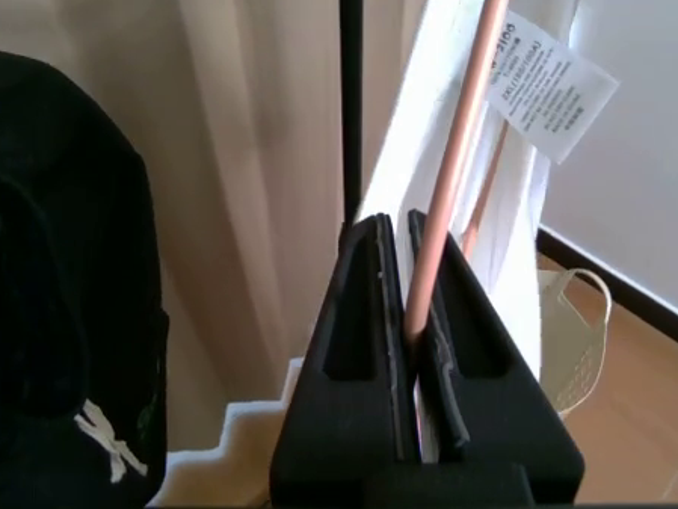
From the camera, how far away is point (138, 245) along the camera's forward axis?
52.2 cm

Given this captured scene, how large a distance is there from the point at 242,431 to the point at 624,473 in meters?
0.924

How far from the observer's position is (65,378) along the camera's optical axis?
0.333m

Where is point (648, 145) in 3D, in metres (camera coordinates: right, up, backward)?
(0.772, 0.272, -1.185)

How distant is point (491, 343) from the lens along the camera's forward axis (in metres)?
0.088

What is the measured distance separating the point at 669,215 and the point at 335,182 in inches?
35.37

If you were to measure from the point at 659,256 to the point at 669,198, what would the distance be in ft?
0.578

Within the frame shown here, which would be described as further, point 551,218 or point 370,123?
point 551,218

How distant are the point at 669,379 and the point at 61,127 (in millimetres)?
1469

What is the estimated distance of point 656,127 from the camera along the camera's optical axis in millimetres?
1152

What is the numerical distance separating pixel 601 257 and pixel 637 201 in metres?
0.236

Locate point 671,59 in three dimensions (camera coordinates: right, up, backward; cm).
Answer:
(74.5, 43.7, -105.9)

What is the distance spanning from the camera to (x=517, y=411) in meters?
0.074

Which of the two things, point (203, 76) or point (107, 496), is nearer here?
point (107, 496)

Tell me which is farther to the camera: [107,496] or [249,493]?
[249,493]

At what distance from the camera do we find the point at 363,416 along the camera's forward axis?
0.075 meters

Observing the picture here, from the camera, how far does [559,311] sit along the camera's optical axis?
1.186m

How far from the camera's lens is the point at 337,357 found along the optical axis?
0.289 ft

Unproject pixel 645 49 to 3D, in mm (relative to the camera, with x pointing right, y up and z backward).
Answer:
(707, 474, -1092)

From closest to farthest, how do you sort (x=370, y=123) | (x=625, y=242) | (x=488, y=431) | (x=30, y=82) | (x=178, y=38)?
(x=488, y=431)
(x=30, y=82)
(x=178, y=38)
(x=370, y=123)
(x=625, y=242)

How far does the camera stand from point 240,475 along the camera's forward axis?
3.926 feet

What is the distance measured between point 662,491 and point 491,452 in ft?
4.354

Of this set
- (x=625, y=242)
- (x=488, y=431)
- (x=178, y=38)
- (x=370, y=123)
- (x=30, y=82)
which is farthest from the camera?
(x=625, y=242)
